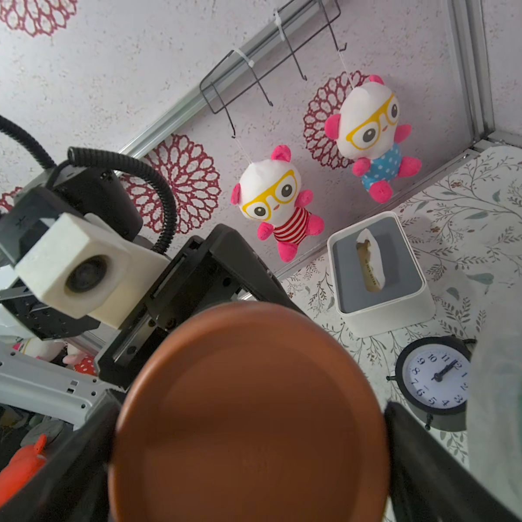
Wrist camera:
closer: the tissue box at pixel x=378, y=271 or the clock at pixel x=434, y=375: The clock.
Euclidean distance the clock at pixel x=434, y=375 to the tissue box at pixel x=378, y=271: 0.155 metres.
